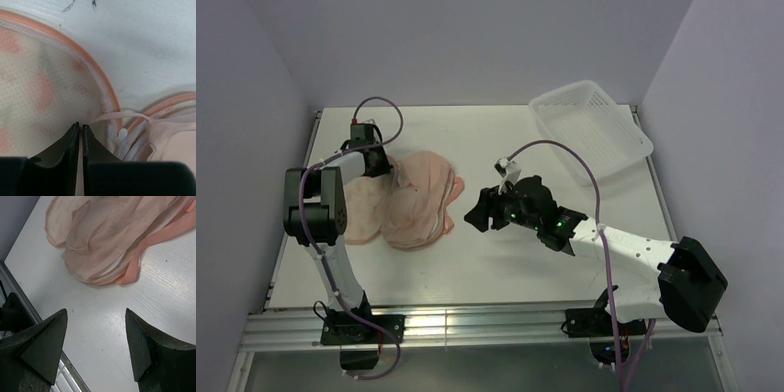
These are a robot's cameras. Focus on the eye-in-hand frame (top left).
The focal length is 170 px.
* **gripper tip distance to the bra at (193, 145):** 10 cm
